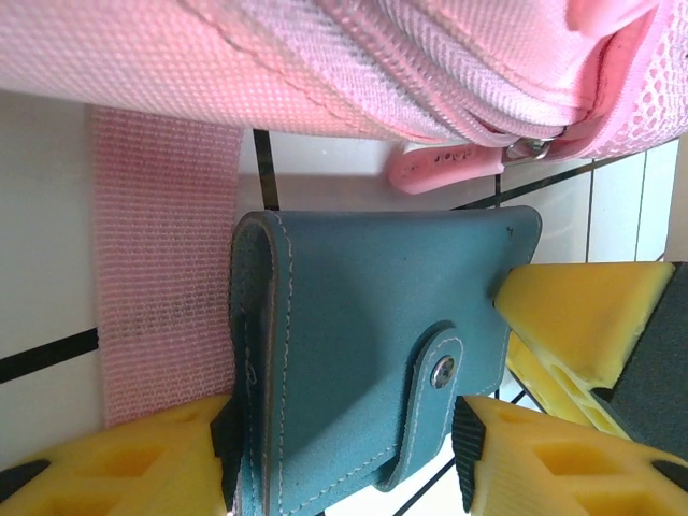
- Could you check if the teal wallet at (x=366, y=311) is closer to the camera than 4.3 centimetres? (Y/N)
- N
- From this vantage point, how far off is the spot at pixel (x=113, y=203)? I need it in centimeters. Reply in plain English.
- Its depth is about 7 centimetres.
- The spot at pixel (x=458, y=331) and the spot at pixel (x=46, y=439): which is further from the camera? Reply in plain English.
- It's the spot at pixel (x=458, y=331).
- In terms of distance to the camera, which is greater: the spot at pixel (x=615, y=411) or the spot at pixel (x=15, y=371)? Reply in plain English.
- The spot at pixel (x=615, y=411) lies farther out.
